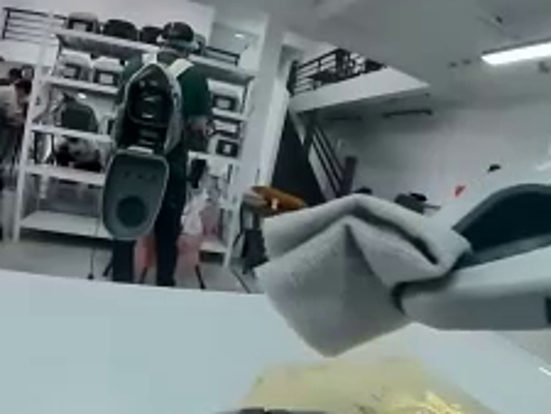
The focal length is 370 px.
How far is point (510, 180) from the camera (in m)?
0.168
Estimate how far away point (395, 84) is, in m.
5.264
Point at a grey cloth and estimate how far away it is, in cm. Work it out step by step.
Position in the image: (344, 258)
Endpoints: (291, 321), (394, 206)
Apparent size = √((394 - 291)² + (321 - 206)²) = 154 px
True size ≈ 6.9 cm
Depth = focal length × true size / apparent size = 370 × 6.9 / 154 = 16.6 cm
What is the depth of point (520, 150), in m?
4.495
